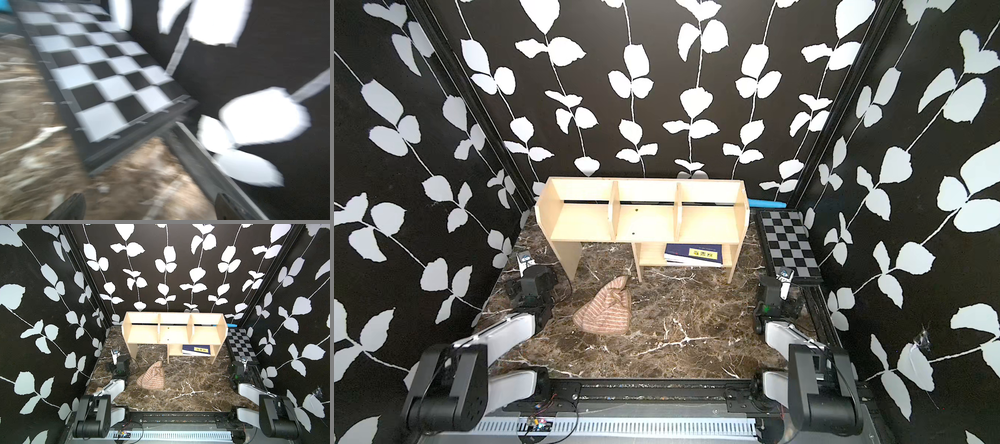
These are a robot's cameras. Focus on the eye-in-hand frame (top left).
<question>What's the lateral misalignment of the chequered board @ (103, 82) relative to the jaws? Report lengths in inches.</question>
<answer>left: 2.6 inches</answer>
<question>Based on the wrist camera, what up or down move of the end effector aligns it with the chequered board @ (103, 82)? Report lengths in inches.</question>
<answer>up: 2.0 inches</answer>
<question>Report the distance the chequered board @ (103, 82) lies ahead of the fingertips along the gripper's heading. Report lengths in inches.</question>
<answer>about 5.1 inches</answer>
